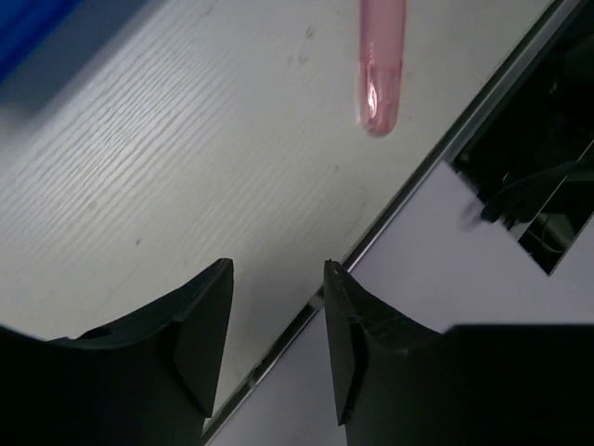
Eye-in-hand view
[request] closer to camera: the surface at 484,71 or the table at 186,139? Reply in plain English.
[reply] Comparing the surface at 484,71 and the table at 186,139, the smaller distance from the camera belongs to the table at 186,139.
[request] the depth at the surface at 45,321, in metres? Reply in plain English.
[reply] The depth of the surface at 45,321 is 0.195 m.
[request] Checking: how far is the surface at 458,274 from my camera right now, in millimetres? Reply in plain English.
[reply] From the lens, the surface at 458,274 is about 248 mm away.
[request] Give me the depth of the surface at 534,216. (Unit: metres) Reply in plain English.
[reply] The estimated depth of the surface at 534,216 from the camera is 0.257 m.
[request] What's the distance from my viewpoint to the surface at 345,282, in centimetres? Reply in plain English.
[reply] Along the camera's viewing axis, the surface at 345,282 is 11.5 cm out.
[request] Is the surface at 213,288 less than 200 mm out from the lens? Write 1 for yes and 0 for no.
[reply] 1
